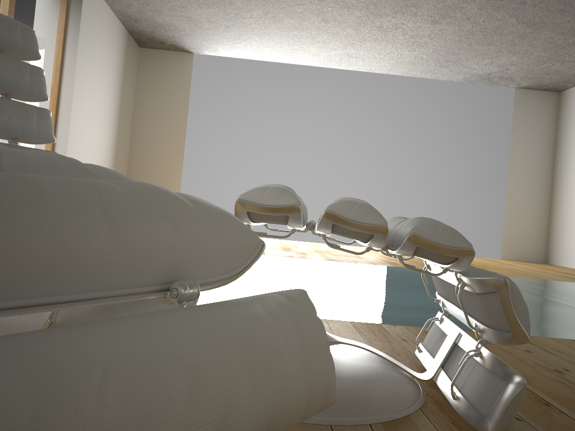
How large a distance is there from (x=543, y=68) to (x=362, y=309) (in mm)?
5388

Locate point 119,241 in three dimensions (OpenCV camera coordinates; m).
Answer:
(-0.14, 0.03, 0.40)

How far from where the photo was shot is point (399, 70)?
22.3 ft

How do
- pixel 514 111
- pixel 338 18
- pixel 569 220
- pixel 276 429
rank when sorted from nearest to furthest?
pixel 276 429
pixel 338 18
pixel 569 220
pixel 514 111

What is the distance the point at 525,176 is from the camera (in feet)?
23.2

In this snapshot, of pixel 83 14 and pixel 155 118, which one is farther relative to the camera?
pixel 155 118

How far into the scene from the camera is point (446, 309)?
4.20 ft

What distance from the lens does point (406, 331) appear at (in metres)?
1.76

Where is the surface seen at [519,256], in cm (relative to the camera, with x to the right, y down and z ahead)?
(328, 79, 704)

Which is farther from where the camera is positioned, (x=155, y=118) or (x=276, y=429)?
(x=155, y=118)

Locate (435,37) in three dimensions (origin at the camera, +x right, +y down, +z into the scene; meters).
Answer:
(1.63, -1.79, 5.48)

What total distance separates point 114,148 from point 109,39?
130 centimetres

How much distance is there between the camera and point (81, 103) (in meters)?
4.92

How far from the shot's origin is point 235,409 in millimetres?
338

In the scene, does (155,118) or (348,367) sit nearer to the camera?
(348,367)

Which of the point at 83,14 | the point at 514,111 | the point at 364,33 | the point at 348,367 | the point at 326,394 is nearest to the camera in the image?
the point at 326,394

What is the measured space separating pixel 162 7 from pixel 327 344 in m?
5.50

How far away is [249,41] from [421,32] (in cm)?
208

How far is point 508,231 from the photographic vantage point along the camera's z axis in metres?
7.04

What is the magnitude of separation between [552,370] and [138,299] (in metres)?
1.40

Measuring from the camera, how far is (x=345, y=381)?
3.34 ft

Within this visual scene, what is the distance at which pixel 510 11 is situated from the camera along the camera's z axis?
4662mm

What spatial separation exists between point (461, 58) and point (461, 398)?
581cm
